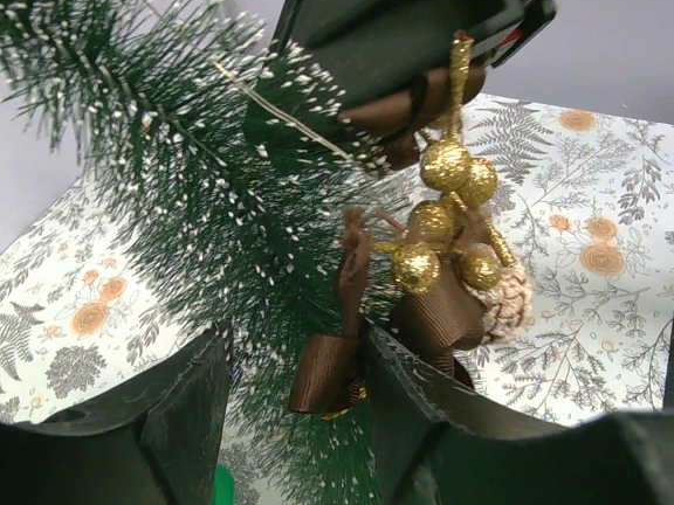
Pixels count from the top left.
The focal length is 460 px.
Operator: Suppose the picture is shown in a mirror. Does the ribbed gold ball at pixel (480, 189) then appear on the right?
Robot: no
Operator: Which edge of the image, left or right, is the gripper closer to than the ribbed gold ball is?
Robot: left
